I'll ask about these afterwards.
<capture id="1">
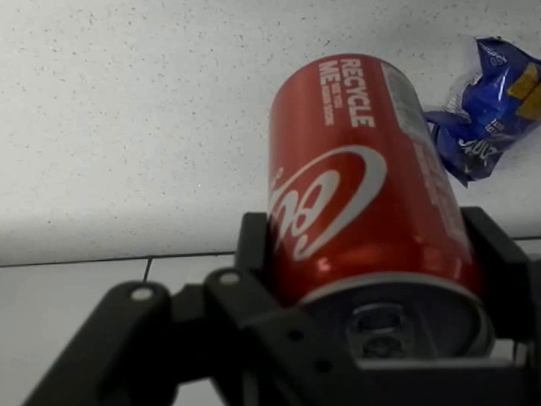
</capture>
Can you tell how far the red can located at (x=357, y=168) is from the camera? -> about 0.137 m
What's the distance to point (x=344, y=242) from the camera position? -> about 0.122 m
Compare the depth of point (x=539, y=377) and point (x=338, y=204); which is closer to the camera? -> point (x=539, y=377)
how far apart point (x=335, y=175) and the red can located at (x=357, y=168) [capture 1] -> about 0.006 m
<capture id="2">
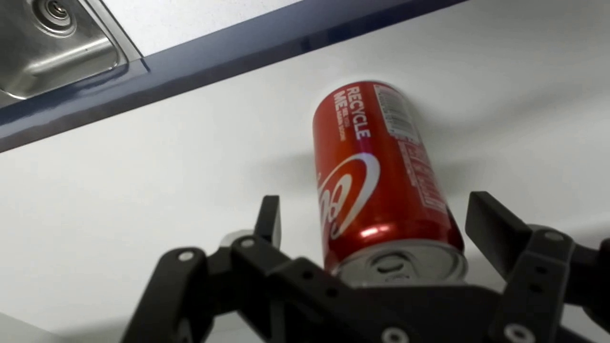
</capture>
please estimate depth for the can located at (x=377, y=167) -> about 0.150 m
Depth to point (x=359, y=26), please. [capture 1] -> about 0.461 m
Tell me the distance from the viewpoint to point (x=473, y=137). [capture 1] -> about 0.448 m
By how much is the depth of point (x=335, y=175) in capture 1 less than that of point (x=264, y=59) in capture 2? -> 0.051 m
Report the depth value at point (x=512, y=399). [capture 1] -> about 0.090 m
